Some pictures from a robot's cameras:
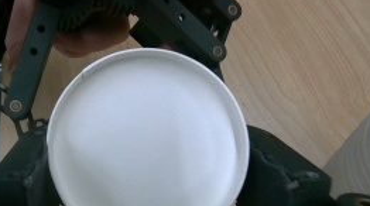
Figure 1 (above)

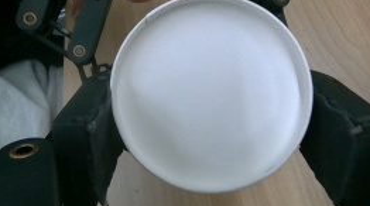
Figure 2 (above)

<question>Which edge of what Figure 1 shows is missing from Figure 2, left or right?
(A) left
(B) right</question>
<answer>B</answer>
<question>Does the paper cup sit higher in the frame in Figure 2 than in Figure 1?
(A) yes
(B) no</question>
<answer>A</answer>
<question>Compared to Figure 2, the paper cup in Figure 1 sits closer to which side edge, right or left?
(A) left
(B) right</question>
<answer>A</answer>
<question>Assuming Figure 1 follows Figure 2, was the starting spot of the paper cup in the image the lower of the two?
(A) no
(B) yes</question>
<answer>A</answer>
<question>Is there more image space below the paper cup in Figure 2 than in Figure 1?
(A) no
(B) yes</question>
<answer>B</answer>
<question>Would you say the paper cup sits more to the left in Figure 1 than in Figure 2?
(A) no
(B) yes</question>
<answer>B</answer>
